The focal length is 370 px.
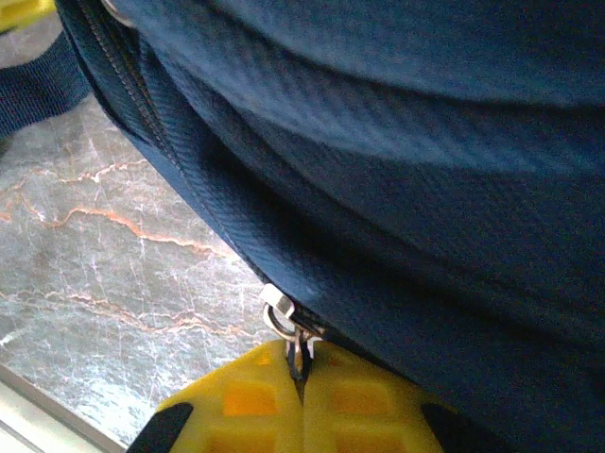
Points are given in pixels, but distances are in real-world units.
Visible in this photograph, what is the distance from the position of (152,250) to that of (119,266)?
0.021m

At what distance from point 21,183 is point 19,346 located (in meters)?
0.089

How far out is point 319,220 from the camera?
8.9 centimetres

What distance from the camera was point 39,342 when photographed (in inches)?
7.24

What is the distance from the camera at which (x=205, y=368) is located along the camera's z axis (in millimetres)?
151

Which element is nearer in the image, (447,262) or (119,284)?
(447,262)

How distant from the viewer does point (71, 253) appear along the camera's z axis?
16.3cm

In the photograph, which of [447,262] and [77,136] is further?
[77,136]

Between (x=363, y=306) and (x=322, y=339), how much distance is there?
2.0 cm

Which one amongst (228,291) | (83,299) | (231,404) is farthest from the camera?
(83,299)

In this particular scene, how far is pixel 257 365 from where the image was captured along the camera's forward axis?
0.255ft

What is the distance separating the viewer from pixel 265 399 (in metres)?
0.069

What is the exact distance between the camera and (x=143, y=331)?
15.8cm

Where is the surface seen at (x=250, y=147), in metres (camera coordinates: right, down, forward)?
(-0.014, -0.019, 0.091)

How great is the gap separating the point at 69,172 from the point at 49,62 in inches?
1.65

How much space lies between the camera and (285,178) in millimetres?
90

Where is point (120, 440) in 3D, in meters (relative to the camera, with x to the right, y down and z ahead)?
(-0.091, 0.106, 0.179)
